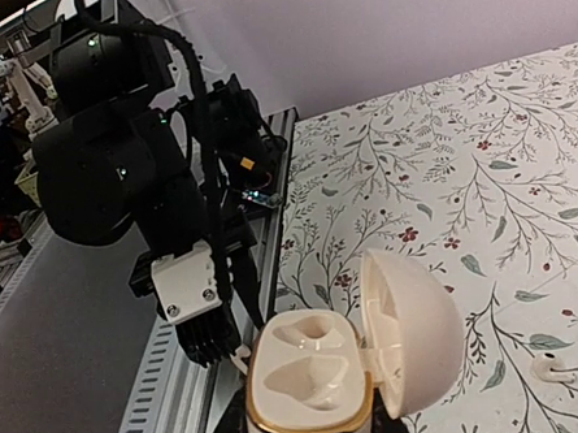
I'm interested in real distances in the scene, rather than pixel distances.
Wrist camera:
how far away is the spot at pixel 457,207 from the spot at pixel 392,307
Approximately 36.4 centimeters.

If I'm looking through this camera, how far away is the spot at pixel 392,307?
Close to 8.0 centimeters.

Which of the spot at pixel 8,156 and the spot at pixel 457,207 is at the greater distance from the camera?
It's the spot at pixel 8,156.

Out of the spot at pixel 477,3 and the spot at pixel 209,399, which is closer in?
Going with the spot at pixel 209,399.

